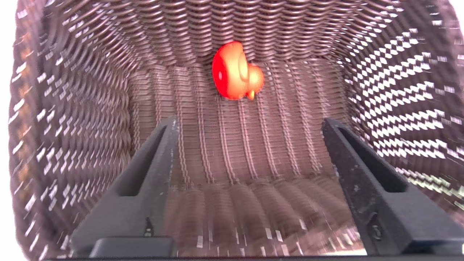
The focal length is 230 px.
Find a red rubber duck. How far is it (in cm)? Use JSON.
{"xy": [237, 75], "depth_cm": 20.8}
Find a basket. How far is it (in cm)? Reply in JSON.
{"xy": [358, 58], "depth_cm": 23.9}
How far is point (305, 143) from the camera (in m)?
0.243
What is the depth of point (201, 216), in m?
0.167
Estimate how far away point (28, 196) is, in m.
0.128
